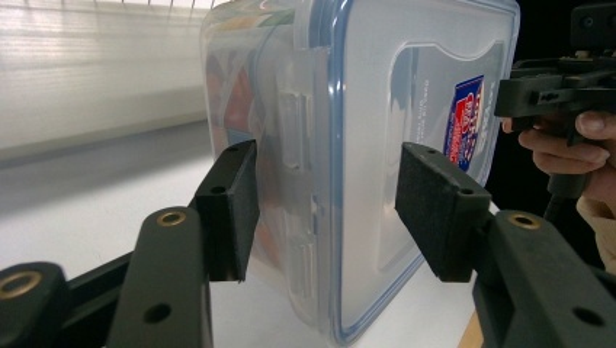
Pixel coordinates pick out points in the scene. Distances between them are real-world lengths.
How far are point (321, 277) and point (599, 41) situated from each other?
27.9 centimetres

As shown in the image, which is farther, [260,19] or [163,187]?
[163,187]

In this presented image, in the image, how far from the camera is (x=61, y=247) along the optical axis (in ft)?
0.604

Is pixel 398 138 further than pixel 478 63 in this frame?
No

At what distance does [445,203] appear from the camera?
8.2 centimetres

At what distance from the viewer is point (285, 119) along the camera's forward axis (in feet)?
0.333

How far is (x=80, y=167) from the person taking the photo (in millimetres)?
217

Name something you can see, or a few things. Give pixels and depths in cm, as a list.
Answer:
- underside [327, 196]: 10.1 cm
- box [363, 109]: 10.3 cm

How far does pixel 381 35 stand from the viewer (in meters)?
0.100

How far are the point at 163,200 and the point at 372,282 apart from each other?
164 millimetres

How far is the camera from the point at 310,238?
0.112 m

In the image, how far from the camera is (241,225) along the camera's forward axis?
0.087m

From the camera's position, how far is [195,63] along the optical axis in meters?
0.332

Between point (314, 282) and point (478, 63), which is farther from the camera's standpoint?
point (478, 63)

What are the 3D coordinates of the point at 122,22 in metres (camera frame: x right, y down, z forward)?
(-0.186, -0.153, 0.314)

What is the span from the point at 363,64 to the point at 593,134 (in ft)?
0.682

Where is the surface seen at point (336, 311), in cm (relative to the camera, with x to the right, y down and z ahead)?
(1.1, 5.3, 12.1)

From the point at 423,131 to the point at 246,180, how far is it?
0.103 meters
